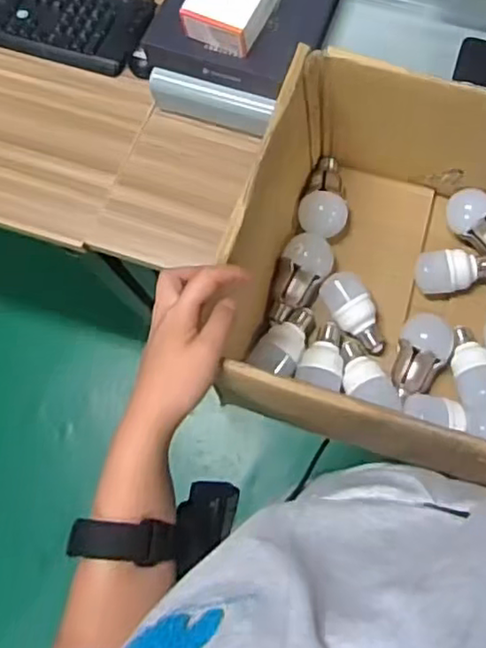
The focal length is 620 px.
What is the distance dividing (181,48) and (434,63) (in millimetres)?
354

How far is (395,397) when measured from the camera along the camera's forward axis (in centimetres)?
66.6

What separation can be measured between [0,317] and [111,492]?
6.360 ft

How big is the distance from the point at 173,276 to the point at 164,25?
38.4 cm

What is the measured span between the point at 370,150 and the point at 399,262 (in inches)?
5.59

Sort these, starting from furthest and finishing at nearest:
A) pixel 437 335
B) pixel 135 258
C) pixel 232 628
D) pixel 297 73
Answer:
1. pixel 135 258
2. pixel 437 335
3. pixel 297 73
4. pixel 232 628

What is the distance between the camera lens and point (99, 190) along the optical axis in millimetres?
826

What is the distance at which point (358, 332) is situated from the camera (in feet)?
2.27

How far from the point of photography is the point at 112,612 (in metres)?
0.47

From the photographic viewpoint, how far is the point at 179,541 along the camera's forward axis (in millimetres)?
482

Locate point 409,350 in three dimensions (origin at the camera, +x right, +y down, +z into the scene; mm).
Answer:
(181, 24, 673)

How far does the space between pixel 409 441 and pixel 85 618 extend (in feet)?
0.80

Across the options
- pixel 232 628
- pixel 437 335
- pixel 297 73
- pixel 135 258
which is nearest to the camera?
pixel 232 628

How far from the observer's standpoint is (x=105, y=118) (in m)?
0.95

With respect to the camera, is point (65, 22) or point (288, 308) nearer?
point (288, 308)

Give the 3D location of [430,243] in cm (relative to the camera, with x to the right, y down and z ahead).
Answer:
(23.5, -10.1, 74.9)

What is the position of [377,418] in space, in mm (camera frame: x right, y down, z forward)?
(103, 66, 484)

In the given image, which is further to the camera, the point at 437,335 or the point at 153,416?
the point at 437,335

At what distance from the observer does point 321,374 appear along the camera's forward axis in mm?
679

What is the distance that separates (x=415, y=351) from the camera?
667 millimetres

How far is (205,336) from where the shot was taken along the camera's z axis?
1.584ft

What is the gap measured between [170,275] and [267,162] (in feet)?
0.43

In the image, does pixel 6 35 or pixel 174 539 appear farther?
pixel 6 35
